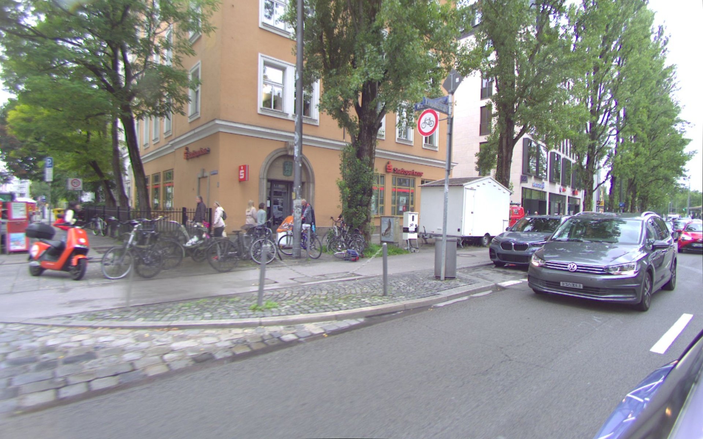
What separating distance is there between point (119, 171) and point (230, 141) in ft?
24.5

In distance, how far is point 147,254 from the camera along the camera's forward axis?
517cm

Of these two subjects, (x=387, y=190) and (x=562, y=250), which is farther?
(x=387, y=190)

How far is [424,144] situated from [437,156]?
171 cm

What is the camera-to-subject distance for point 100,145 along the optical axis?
21.8 meters

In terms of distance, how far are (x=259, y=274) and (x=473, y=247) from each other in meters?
10.4

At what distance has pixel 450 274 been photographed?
7805 millimetres

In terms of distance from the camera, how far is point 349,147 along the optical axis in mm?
12217

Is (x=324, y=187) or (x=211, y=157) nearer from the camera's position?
(x=211, y=157)

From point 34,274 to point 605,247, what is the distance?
11.0 metres

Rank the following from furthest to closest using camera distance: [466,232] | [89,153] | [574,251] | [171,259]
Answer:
1. [89,153]
2. [466,232]
3. [574,251]
4. [171,259]

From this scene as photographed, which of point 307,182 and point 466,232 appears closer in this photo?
point 466,232

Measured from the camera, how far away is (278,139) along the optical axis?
17089mm

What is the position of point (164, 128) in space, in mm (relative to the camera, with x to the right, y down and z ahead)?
(-11453, -5242, 22776)

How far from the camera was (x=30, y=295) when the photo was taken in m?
5.77

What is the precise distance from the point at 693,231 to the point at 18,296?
2390cm

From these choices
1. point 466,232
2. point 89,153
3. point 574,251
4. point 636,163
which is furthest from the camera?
point 636,163

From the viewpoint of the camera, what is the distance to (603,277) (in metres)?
5.84

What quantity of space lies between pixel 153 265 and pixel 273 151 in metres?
12.3

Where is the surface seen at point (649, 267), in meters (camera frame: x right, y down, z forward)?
(4.86, 0.80, 5.84)

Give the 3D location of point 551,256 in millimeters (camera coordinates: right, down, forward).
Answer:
(3672, 714, 6507)

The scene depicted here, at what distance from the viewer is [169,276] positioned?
5352 mm

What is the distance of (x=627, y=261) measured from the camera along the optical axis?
583 cm
